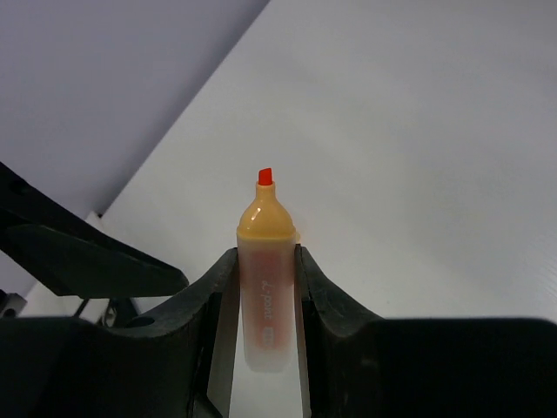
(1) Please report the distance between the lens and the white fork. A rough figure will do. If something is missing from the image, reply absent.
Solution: absent
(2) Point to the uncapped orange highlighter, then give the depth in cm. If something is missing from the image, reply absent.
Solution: <266, 292>, 15 cm
